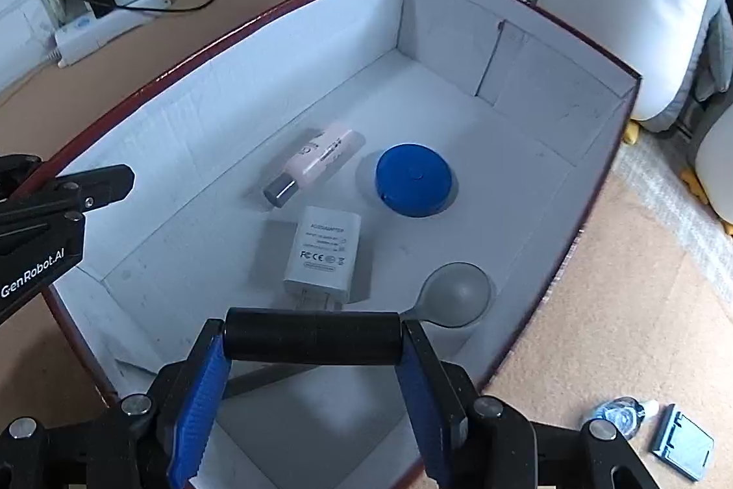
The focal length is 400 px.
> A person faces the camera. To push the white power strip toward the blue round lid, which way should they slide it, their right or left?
left
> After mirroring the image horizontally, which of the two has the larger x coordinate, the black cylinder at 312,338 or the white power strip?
the white power strip
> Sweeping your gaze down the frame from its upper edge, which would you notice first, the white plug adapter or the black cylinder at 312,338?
the white plug adapter
